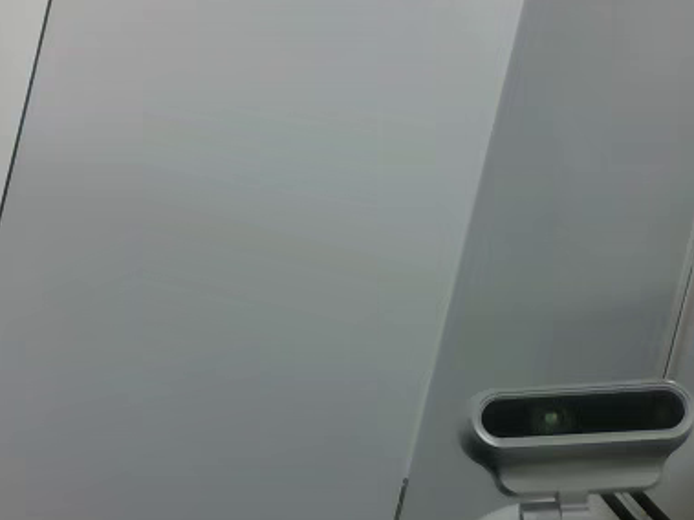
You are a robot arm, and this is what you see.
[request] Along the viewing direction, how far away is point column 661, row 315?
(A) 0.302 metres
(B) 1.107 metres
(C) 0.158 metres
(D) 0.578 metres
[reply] (B)
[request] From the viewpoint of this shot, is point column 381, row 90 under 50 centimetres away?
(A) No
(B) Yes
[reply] (A)
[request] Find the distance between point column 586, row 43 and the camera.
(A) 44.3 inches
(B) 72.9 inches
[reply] (A)
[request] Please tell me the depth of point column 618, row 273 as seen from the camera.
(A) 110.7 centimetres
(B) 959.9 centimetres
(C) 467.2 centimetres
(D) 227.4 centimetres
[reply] (A)
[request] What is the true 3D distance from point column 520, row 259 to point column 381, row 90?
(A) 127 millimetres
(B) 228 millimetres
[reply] (B)
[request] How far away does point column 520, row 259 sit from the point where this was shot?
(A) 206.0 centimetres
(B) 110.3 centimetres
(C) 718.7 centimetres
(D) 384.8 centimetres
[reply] (B)
